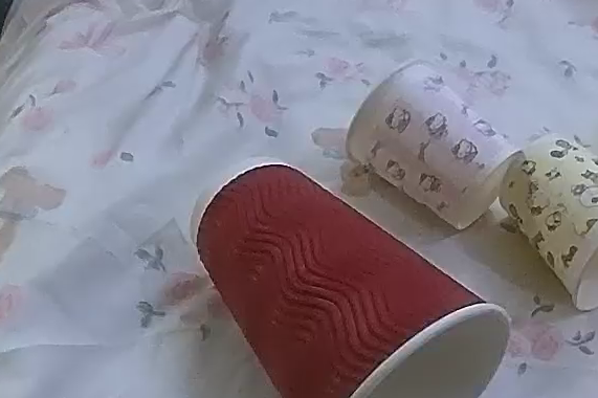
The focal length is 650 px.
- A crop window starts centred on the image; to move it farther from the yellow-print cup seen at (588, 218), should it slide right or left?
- left
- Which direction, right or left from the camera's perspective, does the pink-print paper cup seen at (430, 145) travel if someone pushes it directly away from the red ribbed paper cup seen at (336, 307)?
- right
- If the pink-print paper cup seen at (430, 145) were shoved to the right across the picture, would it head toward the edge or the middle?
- the edge
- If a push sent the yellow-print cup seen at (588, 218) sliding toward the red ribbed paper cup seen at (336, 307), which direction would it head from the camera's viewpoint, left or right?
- left
